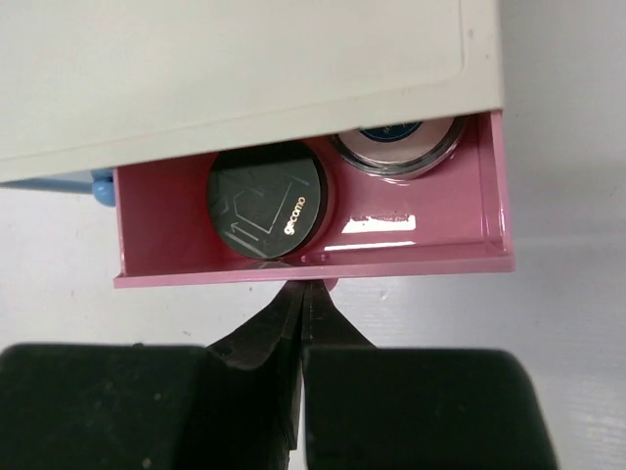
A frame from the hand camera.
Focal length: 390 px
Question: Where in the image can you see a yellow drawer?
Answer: This image doesn't seem to have a yellow drawer in it.

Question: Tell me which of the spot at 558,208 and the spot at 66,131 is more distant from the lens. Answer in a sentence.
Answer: Between the spot at 558,208 and the spot at 66,131, the greater distance from the camera belongs to the spot at 558,208.

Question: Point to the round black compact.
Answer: 268,203

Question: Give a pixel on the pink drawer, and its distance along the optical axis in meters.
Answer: 313,266, 0.13 m

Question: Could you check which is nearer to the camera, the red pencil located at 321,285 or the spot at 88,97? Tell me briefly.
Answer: I don't see any red pencil in this image.

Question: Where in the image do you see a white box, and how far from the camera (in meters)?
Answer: 245,70, 0.13 m

